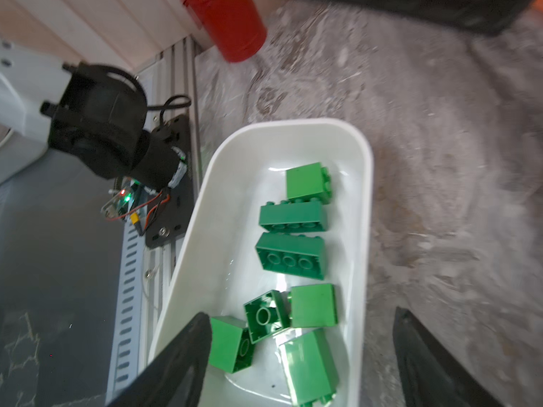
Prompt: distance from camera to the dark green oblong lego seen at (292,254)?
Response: 220 millimeters

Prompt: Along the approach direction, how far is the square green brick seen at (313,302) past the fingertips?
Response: 82 millimeters

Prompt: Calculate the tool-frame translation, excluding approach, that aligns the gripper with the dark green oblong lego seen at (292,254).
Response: 4 millimeters to the left, 64 millimeters down

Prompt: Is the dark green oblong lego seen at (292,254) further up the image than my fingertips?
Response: yes

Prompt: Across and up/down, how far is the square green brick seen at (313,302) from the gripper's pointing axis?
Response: 15 millimeters to the right, 91 millimeters down

